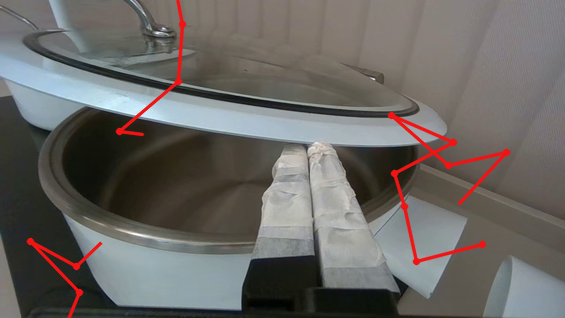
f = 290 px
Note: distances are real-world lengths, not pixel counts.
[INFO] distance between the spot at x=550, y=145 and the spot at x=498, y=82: 81 millimetres
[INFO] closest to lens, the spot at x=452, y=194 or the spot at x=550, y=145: the spot at x=550, y=145
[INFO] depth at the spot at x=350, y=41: 426 millimetres
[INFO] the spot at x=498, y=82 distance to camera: 306 millimetres
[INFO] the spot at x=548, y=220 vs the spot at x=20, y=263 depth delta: 51 millimetres
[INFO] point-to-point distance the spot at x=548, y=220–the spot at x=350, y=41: 329 millimetres
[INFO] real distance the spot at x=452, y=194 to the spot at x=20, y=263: 467 millimetres
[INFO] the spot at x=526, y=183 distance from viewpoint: 313 millimetres
